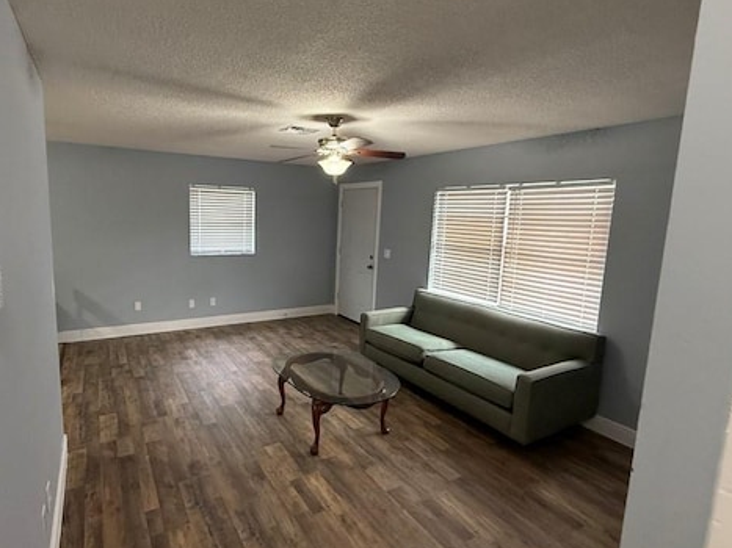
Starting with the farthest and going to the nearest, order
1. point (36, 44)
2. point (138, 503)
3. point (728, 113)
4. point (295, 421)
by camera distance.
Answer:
point (295, 421), point (138, 503), point (36, 44), point (728, 113)

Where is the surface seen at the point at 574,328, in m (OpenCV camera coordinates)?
(1.67, 0.44, 3.48)

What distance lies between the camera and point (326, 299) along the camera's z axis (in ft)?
20.8

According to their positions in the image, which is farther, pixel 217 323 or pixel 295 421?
pixel 217 323

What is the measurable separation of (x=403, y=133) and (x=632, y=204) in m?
1.78

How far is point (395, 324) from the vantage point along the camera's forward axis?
4432 millimetres

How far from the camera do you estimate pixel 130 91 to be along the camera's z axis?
2.24 metres

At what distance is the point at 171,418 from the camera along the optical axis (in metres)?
2.95

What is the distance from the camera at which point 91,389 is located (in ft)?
10.8

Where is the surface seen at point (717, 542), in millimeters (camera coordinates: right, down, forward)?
(552, 429, 712)

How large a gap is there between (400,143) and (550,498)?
3080 millimetres

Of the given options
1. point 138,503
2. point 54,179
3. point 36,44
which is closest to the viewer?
point 36,44

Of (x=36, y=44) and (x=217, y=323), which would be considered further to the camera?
(x=217, y=323)

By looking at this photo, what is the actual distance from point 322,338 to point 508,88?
12.1 ft

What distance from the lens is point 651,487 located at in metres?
0.78

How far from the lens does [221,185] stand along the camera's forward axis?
510 cm

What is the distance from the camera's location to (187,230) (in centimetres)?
495

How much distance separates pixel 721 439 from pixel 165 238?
17.1 feet

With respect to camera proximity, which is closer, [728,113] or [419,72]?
[728,113]

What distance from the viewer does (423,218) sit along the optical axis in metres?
4.77

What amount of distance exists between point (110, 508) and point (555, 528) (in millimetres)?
2393

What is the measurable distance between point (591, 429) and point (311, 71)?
336cm

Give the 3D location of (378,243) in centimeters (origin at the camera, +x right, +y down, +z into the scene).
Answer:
(13, -42, 547)
